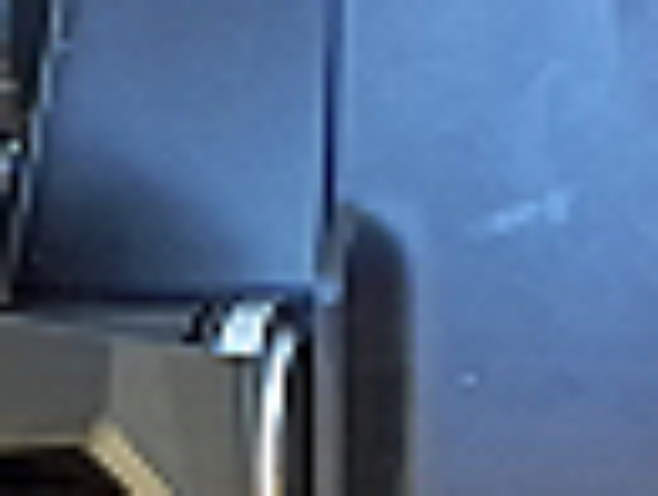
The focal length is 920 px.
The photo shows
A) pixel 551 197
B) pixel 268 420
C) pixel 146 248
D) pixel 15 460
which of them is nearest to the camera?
pixel 15 460

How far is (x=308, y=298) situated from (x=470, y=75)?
13.5 centimetres

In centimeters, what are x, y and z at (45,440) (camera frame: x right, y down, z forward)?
(-7.2, 4.9, 22.5)

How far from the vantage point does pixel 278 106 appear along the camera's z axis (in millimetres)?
523

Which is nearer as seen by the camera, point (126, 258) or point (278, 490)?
point (278, 490)

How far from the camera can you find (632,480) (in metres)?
0.386

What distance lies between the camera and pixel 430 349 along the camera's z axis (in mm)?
412

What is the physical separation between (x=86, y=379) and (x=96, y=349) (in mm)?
10

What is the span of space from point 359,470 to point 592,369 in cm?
10.7

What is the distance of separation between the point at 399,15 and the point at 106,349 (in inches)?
10.78

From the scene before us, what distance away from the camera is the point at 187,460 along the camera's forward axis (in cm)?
29.6

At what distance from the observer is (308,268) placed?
1.552 feet

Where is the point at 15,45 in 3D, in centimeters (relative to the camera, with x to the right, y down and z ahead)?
(-20.2, -13.1, 57.4)

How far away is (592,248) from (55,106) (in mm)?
342

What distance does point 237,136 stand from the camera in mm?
526

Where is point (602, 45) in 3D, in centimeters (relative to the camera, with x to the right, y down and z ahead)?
(12.1, -9.1, 43.4)

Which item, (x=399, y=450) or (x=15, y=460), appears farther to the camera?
(x=399, y=450)

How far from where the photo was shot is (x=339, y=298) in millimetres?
404

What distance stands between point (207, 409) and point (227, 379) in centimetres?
1.7

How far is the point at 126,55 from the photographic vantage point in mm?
575

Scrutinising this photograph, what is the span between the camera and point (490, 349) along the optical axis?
0.409m

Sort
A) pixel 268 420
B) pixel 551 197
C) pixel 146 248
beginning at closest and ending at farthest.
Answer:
1. pixel 268 420
2. pixel 551 197
3. pixel 146 248
